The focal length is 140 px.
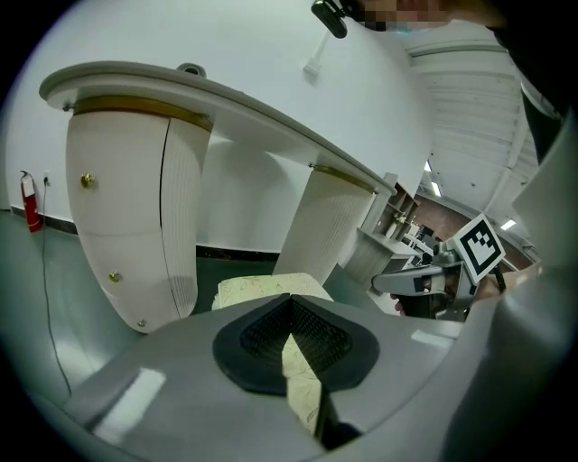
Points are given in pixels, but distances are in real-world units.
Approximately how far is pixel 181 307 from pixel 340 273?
129.9 cm

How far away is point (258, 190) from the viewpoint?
2.576ft

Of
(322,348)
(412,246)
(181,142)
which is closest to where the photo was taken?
(322,348)

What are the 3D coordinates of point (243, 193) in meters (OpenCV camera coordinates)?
(-0.262, -0.206, 0.758)

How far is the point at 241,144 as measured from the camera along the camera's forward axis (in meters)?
0.631

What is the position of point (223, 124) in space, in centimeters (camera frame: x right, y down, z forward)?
(-16.5, -26.6, 27.9)

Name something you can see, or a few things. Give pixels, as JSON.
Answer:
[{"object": "stool", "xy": [248, 291]}]

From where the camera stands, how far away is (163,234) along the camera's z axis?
0.257 m

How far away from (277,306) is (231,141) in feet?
2.560

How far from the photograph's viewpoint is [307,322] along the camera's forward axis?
0.258 ft

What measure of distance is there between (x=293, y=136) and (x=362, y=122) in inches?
38.70

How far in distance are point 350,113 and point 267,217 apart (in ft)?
3.099

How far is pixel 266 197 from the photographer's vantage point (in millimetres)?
822

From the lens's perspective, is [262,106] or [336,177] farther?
[336,177]

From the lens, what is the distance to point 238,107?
173mm

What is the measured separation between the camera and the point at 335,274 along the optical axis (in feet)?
4.109

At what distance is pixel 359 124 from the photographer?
793 mm

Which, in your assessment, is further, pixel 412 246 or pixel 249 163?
pixel 412 246
